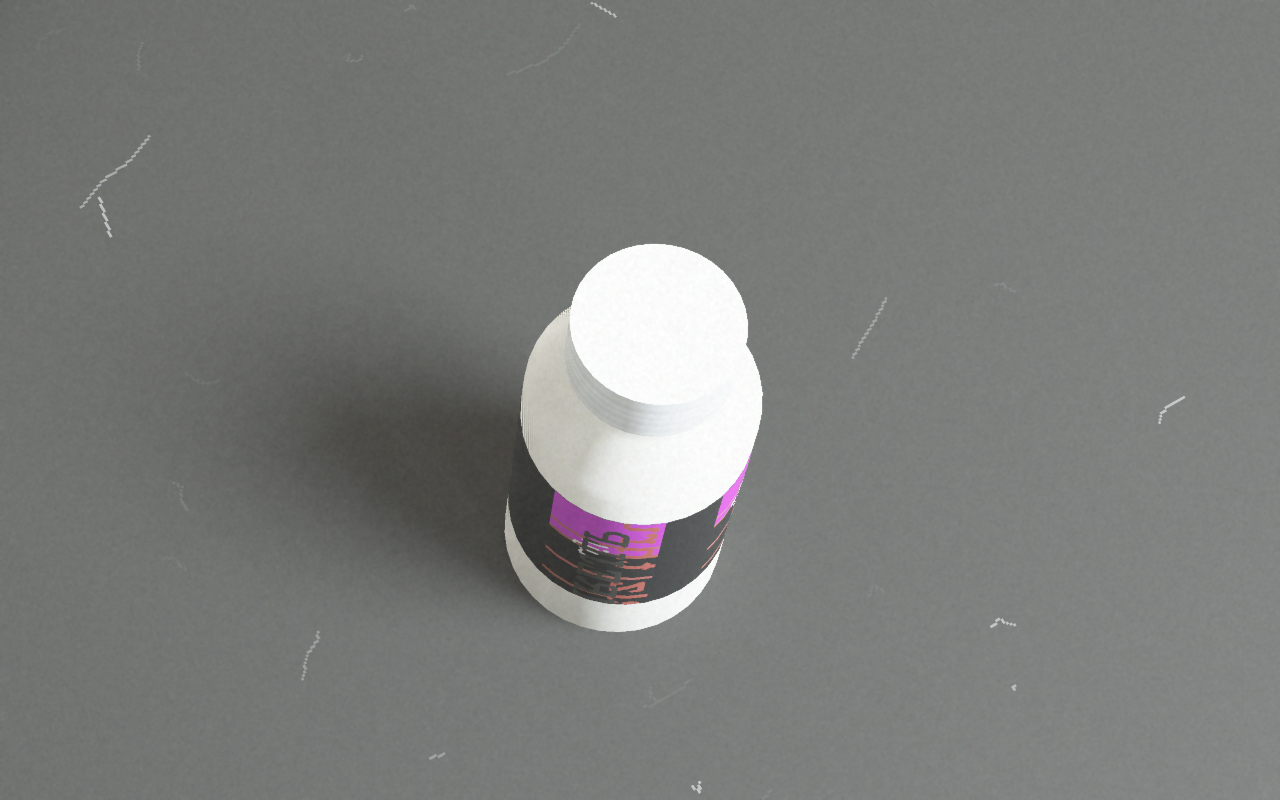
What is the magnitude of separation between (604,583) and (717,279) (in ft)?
0.245

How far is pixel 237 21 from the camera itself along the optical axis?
2.061ft

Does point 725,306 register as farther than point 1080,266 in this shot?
No

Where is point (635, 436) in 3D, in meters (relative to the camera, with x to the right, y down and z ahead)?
(-0.001, 0.006, 0.512)

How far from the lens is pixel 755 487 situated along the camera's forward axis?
0.595m

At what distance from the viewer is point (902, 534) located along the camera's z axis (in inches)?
23.38

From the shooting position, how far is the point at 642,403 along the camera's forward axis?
1.638 ft

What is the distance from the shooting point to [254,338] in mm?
598

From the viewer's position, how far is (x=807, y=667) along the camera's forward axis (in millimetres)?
580

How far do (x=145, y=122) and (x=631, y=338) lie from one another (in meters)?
0.157

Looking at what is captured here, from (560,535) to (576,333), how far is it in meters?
0.056

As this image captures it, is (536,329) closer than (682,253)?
No

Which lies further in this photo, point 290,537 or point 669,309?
point 290,537

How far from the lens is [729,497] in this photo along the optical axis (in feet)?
1.773

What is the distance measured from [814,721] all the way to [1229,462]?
0.338ft

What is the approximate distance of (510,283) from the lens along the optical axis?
60.9cm

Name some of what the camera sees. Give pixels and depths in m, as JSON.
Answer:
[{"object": "bottle", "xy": [632, 440], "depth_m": 0.512}]

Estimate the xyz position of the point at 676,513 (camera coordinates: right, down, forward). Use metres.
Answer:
(0.006, 0.020, 0.528)
